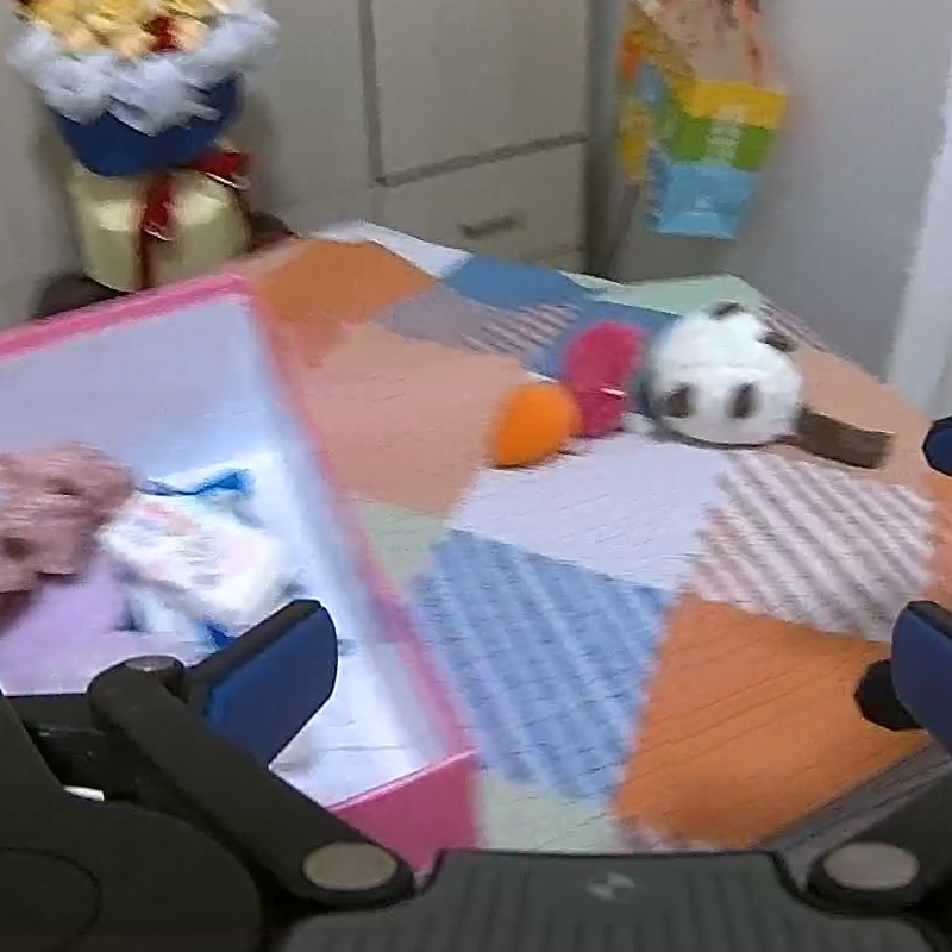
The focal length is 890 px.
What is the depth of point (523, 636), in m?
0.382
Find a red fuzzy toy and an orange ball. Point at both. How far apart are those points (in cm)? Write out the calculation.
Red fuzzy toy: pixel (602, 365), depth ≈ 48.2 cm
Orange ball: pixel (533, 425), depth ≈ 46.7 cm
Difference in the image plane ≈ 4.8 cm
Depth difference = 48.2 − 46.7 = 1.5 cm
Straight-line distance = √(difference in the image plane² + depth difference²) = √(4.8² + 1.5²) = 5.0 cm
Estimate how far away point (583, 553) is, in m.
0.427
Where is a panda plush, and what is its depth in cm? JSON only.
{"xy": [721, 383], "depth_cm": 46.5}
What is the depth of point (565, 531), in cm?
43.8
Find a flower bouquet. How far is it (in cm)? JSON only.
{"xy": [144, 110], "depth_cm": 68.9}
